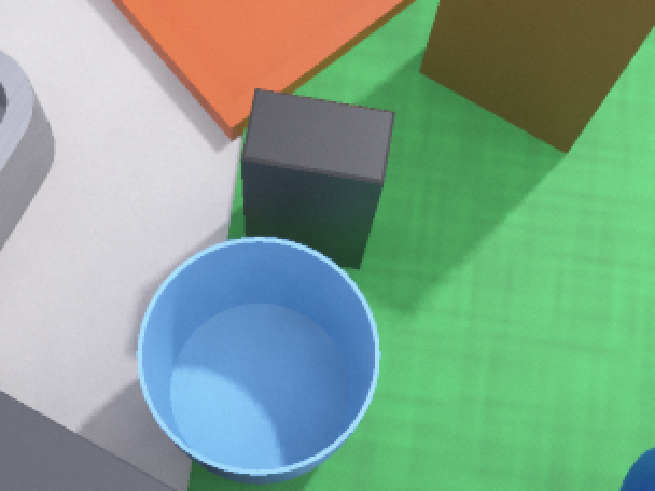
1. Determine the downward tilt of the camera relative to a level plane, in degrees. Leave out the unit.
72
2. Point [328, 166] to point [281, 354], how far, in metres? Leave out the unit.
0.073
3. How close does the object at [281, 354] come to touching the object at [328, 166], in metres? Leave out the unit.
0.013
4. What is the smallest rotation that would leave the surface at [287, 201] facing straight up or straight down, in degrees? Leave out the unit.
90
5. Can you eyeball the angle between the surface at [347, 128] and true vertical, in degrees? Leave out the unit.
90
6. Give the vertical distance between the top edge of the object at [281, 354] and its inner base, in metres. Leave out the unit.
0.050
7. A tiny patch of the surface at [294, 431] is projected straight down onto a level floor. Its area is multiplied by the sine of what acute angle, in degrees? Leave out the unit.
90
